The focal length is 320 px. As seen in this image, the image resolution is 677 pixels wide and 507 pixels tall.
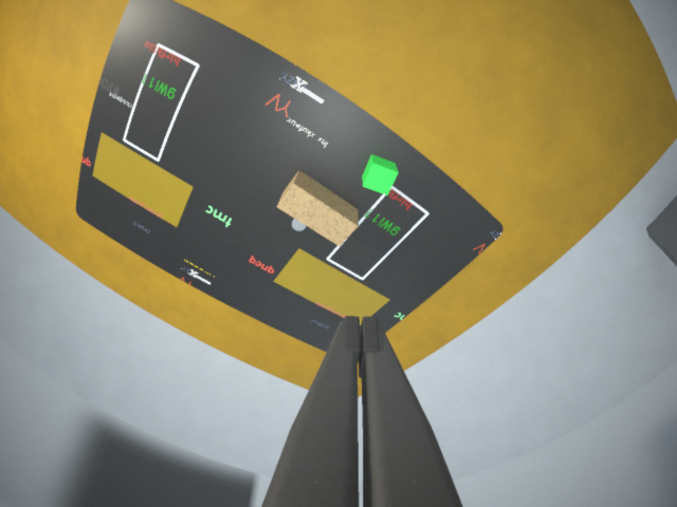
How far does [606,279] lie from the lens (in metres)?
1.389

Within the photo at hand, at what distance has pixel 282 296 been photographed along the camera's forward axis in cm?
48.7

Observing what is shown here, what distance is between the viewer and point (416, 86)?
29.8 cm

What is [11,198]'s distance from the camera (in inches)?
15.20

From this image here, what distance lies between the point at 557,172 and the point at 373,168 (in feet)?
0.819

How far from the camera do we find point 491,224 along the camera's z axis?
393mm

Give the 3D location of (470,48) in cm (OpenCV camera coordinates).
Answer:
(13.7, -21.5, 26.6)

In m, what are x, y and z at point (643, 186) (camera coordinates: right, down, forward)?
(1.496, -0.329, 1.035)

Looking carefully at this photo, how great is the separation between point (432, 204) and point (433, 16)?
0.222m

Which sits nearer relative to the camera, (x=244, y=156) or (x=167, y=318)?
(x=244, y=156)

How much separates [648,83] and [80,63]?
29.75 inches

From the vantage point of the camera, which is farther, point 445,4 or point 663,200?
point 663,200

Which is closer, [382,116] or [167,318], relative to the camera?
[382,116]

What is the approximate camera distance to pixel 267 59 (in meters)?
0.286

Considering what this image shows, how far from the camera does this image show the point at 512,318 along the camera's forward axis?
1.579m

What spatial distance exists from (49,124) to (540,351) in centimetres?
245.6

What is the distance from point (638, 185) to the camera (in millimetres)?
1037
